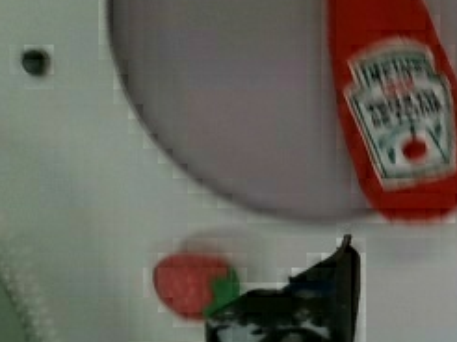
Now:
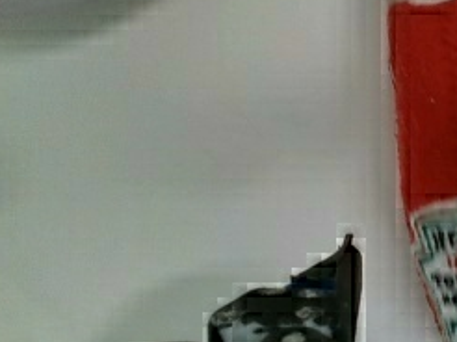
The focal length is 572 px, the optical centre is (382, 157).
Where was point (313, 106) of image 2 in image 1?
out of view
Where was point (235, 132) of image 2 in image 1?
out of view
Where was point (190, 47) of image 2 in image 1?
out of view
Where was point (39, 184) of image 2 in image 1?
out of view
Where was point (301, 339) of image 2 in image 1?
on the gripper
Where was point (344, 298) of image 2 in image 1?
on the gripper
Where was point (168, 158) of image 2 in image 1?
out of view
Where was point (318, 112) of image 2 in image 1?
out of view
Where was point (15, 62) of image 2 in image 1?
out of view
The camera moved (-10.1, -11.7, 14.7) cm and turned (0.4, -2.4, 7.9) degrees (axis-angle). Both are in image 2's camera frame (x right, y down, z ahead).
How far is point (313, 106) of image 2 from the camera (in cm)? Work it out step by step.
Same point in image 1: out of view, so can't triangulate
Estimated depth ≈ 22.9 cm
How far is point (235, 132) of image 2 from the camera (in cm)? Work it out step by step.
Same point in image 1: out of view, so can't triangulate
Estimated depth ≈ 22.9 cm
